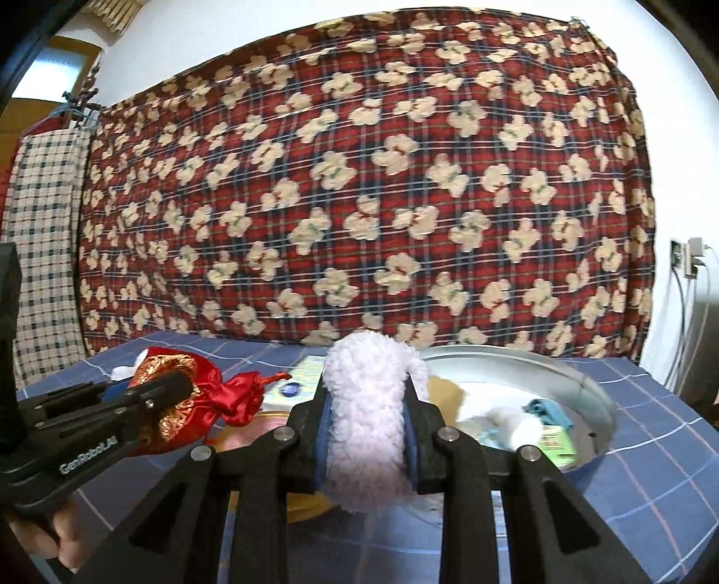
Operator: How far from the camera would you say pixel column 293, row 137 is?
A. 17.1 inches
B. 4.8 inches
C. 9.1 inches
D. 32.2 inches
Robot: A
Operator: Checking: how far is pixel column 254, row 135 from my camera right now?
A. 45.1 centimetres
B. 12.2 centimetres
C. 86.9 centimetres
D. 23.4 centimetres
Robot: A
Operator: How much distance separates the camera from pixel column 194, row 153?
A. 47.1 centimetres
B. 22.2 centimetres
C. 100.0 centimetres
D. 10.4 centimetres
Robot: A
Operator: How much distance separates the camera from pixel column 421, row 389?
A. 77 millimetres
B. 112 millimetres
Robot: B
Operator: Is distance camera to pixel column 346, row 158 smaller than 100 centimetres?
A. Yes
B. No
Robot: A
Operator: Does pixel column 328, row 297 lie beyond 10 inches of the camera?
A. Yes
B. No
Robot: A
